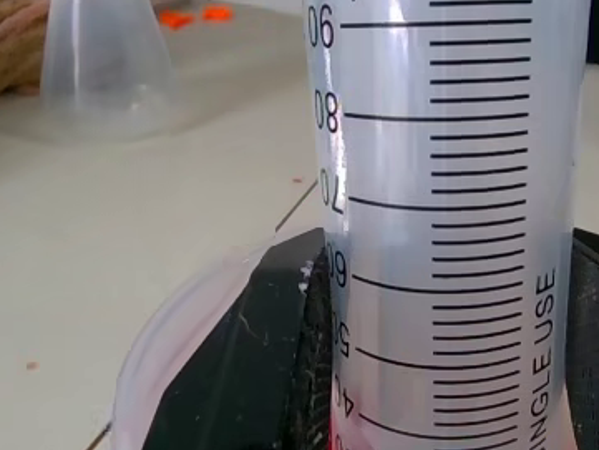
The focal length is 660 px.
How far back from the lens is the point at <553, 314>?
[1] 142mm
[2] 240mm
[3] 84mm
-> [3]
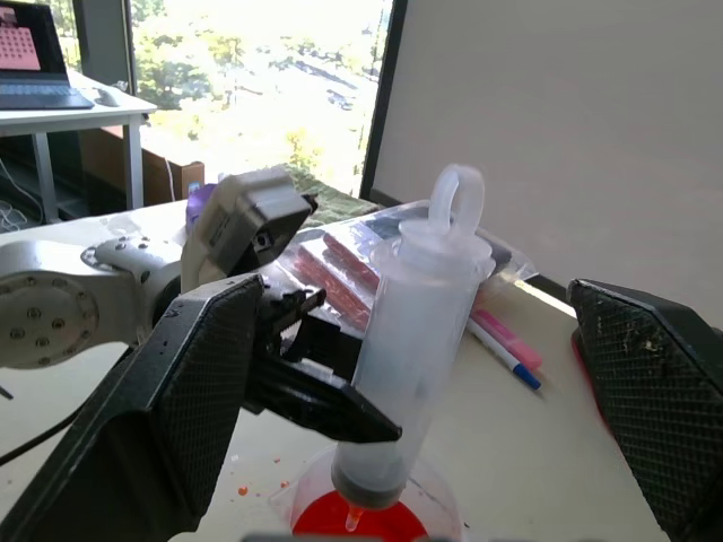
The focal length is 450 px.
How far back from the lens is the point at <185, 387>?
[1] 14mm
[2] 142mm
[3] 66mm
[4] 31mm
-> [3]
